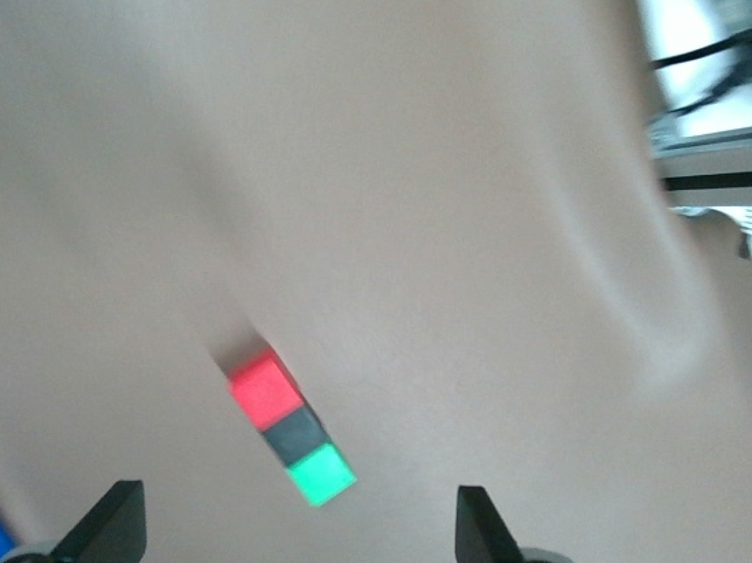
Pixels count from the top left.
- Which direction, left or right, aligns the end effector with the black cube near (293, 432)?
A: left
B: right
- A
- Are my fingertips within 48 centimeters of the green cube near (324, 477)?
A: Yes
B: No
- A
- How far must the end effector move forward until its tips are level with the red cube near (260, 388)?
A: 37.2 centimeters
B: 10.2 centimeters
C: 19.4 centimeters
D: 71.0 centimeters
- C
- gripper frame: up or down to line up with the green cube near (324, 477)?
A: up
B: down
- B
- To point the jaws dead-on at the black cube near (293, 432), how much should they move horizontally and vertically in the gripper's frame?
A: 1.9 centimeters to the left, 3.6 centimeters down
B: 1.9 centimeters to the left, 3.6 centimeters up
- A
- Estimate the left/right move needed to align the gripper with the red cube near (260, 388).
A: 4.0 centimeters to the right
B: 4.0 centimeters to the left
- B
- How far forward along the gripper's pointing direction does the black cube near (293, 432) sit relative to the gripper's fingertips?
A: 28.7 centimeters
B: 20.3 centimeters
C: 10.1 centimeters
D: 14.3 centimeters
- B
